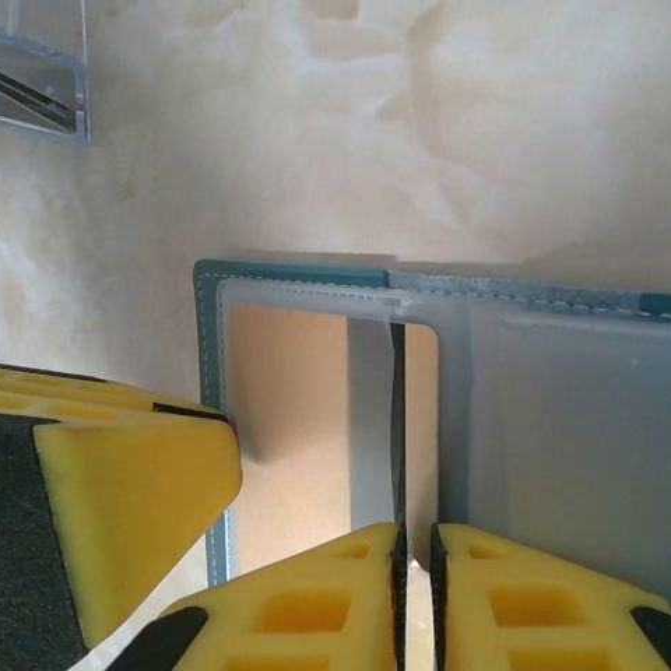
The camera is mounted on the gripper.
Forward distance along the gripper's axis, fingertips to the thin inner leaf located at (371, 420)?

1.3 centimetres from the fingertips.

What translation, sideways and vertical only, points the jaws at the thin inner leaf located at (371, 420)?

0.9 centimetres left and 1.8 centimetres up, roughly.

